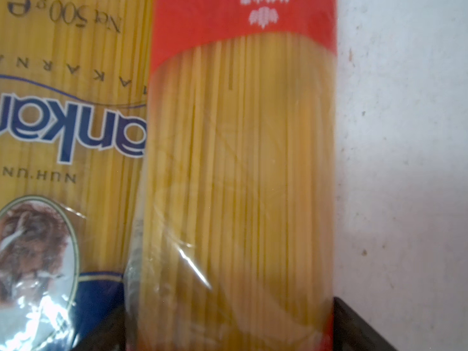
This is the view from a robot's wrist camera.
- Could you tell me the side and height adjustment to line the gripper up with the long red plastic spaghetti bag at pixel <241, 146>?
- right: 6 millimeters, up: 66 millimeters
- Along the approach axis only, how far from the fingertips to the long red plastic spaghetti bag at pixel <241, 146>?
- 11 millimeters
